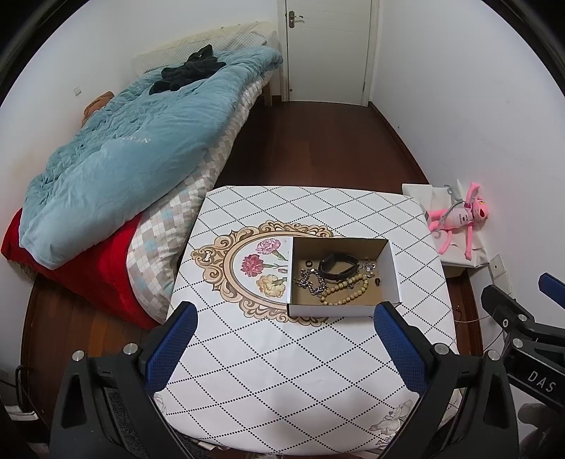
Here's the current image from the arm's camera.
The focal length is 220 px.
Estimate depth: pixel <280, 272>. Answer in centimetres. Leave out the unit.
41.1
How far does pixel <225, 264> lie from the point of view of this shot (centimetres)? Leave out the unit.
42.2
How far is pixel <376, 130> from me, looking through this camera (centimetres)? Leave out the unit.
162.7
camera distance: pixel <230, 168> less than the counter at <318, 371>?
no
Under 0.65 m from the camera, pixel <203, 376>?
yes
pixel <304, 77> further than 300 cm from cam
no
